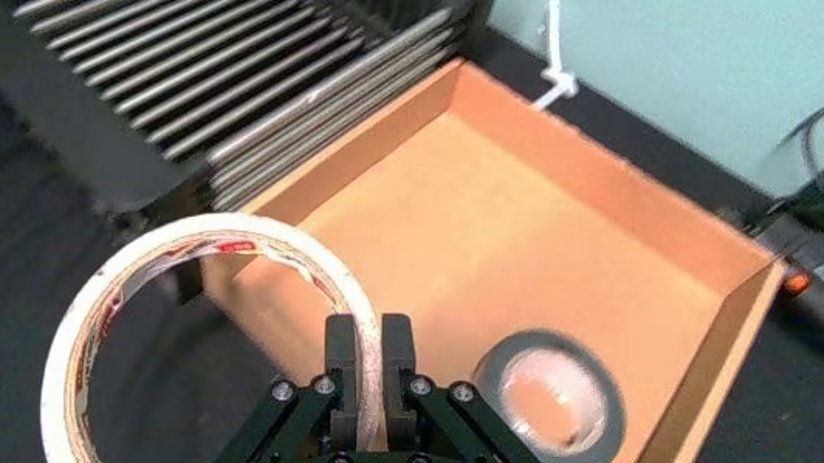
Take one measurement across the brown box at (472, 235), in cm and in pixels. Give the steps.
True size ≈ 20.5 cm
Endpoints: (333, 143), (721, 401)
Size in pixels = √((721 − 333)² + (401 − 143)²) = 466 px
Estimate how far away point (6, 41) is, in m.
0.283
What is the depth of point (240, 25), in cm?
42.5
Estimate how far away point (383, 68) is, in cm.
32.8
